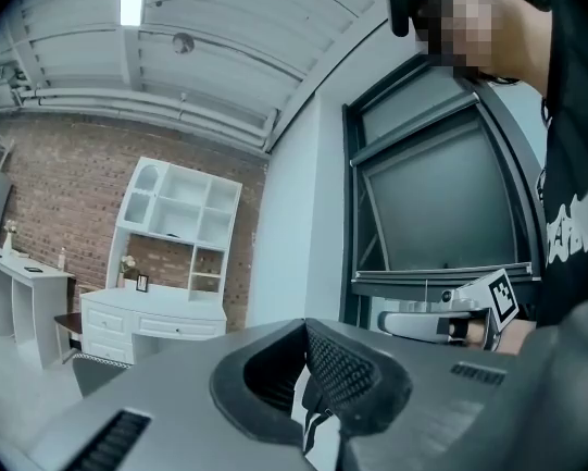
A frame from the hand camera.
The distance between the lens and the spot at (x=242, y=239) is 185.0 cm.
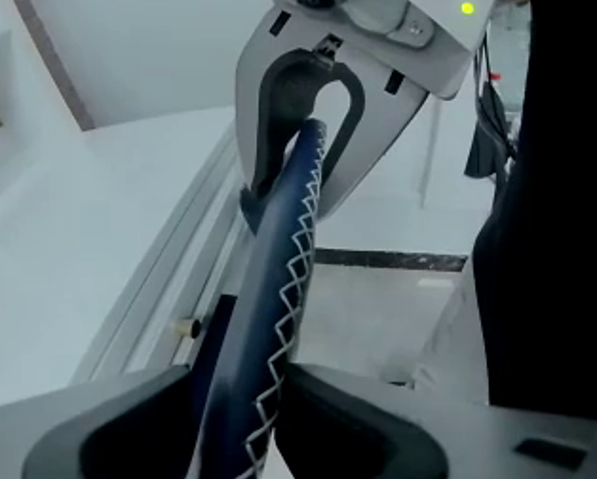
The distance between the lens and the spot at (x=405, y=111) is 12.5 cm.
